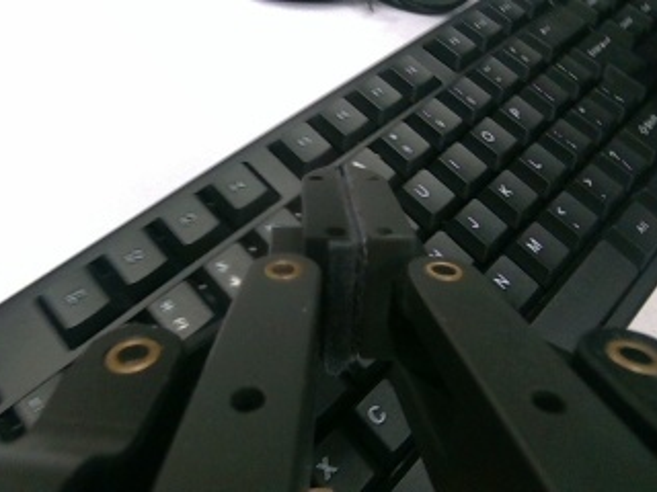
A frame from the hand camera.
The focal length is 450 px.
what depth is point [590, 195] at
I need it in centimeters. The camera is 15.9 cm from point [590, 195].
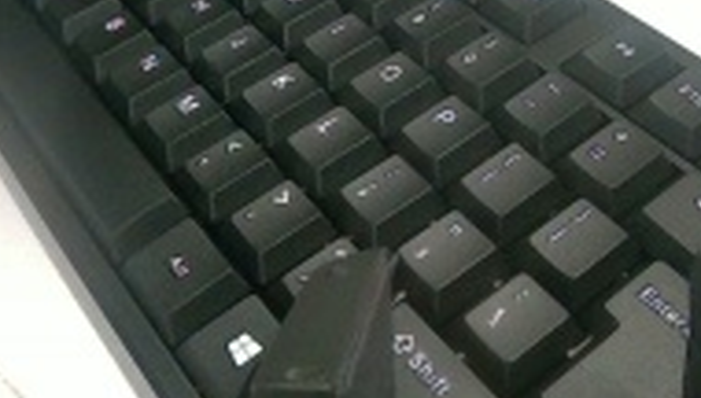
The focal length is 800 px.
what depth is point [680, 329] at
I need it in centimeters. The camera is 12.3 cm from point [680, 329].
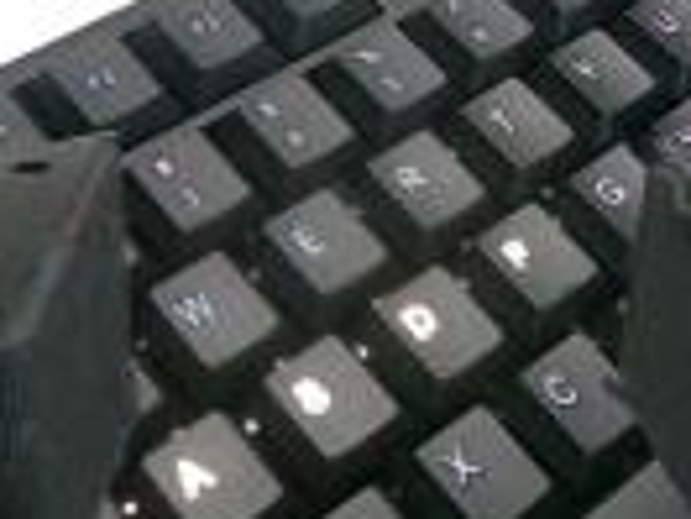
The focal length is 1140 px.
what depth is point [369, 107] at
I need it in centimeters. The camera is 17.3 cm from point [369, 107].
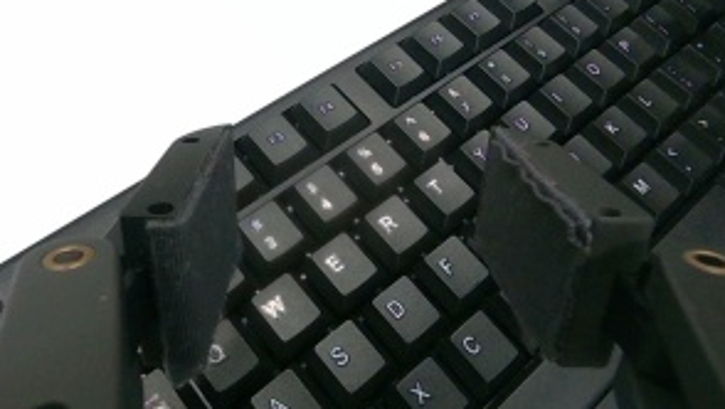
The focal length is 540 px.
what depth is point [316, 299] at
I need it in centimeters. The camera is 13.5 cm from point [316, 299].
